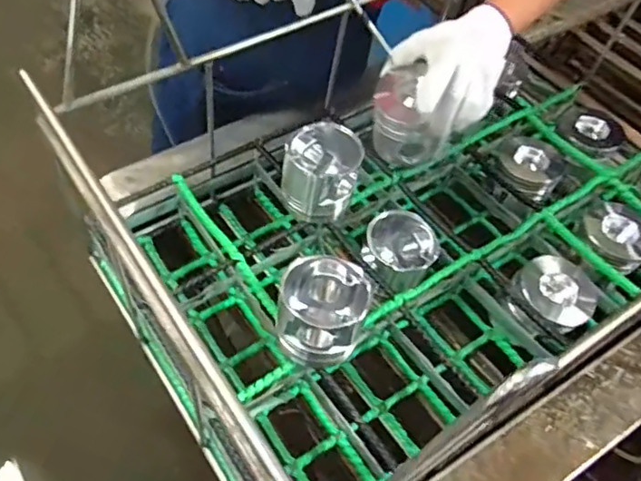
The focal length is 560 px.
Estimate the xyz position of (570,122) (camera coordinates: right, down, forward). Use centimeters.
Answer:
(38.5, -18.0, 95.0)

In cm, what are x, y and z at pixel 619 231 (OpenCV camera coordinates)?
(39.8, -0.8, 81.5)

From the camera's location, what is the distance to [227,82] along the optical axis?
0.89 meters

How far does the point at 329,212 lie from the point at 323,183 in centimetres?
6.0

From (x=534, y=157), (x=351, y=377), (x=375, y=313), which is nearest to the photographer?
(x=375, y=313)

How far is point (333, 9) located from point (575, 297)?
0.47 m

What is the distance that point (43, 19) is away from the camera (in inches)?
85.30

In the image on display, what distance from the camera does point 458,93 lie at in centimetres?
66.1

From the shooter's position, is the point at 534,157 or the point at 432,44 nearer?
the point at 432,44

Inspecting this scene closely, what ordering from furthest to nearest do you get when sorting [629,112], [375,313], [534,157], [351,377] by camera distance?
[629,112] > [534,157] > [351,377] > [375,313]

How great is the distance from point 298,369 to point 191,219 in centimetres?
29.8

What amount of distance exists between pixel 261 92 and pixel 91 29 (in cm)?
174.5

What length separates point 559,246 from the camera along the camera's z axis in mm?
858

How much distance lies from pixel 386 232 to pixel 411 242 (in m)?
0.04

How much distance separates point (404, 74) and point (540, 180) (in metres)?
0.28

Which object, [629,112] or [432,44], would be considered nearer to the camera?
[432,44]

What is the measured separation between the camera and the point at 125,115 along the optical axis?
6.016 ft

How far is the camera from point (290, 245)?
0.77 metres

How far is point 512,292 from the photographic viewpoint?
0.74 metres

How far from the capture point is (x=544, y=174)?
0.87 meters

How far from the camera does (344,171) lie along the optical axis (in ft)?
2.25

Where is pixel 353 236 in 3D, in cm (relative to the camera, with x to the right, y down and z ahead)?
(4.4, -0.4, 85.0)
